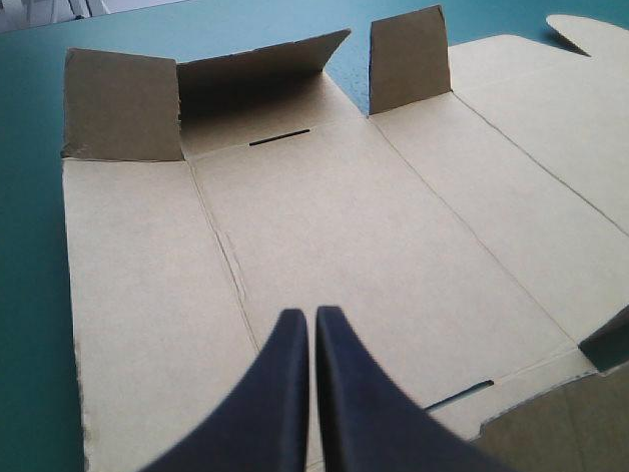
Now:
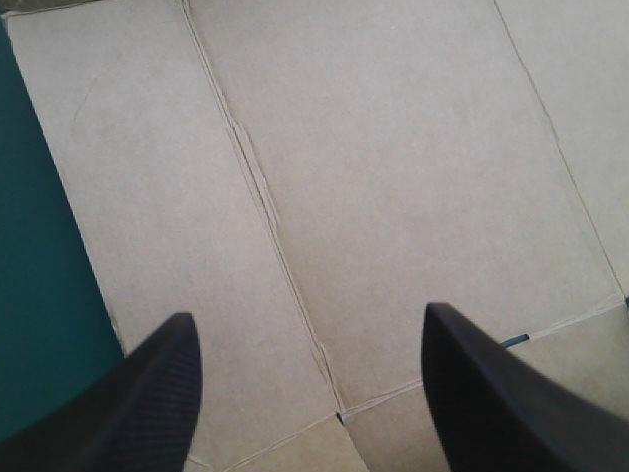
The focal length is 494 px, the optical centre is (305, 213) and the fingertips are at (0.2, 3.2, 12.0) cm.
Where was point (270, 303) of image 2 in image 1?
[231, 355]
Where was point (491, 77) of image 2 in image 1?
[415, 201]
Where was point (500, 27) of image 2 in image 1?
[416, 177]
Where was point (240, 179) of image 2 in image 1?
[217, 264]
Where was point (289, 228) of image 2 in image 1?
[256, 298]
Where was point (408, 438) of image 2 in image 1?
out of view
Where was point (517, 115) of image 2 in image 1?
[440, 221]
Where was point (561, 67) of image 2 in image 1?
[466, 196]
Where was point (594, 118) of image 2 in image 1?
[501, 222]
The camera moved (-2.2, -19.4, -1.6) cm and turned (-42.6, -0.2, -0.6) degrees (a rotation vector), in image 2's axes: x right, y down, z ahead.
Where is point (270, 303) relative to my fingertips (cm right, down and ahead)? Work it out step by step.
Same point in image 1: (231, 355)
Lens distortion: small
Corrected for the turn = (231, 355) rotated by (42.6, 0.2, 0.6) degrees = (228, -35)
Parallax in y = -35 - 303 = -338 px
Pixels from centre = -35 - 213 = -248 px
Depth = (focal length * move down - pixels from centre * move ahead) / parallax = (494 * (-19.4) - (-248) * (-1.6)) / (-338) = (-9583.6 - 396.8) / (-338) = -9980.4 / (-338) = 29.5 cm
Right of the camera = (x - centre x) * depth / focal length = (270 - 305) * 29.5 / 494 = -2.1 cm
Down from the camera = (y - centre y) * depth / focal length = (303 - 213) * 29.5 / 494 = 5.4 cm
From the fingertips = (right, down, depth) - fingertips = (-2.1, 5.4, 29.5) - (0.2, 3.2, 12.0) = (-2.3, 2.2, 17.5) cm
Between the fingers? no
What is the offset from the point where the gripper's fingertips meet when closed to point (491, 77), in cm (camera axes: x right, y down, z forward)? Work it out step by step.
Same point in image 1: (415, 201)
Lens distortion: small
Corrected for the turn = (415, 201) rotated by (42.6, 0.2, 0.6) degrees = (463, -262)
Parallax in y = -262 - 77 = -339 px
Pixels from centre = -262 - 213 = -475 px
Depth = (focal length * move down - pixels from centre * move ahead) / parallax = (494 * (-19.4) - (-475) * (-1.6)) / (-339) = (-9583.6 - 760) / (-339) = -10343.6 / (-339) = 30.5 cm
Right of the camera: about 11.3 cm
Down from the camera: about -8.3 cm
From the fingertips = (right, down, depth) - fingertips = (11.3, -8.3, 30.5) - (0.2, 3.2, 12.0) = (11.1, -11.5, 18.5) cm
Between the fingers? no
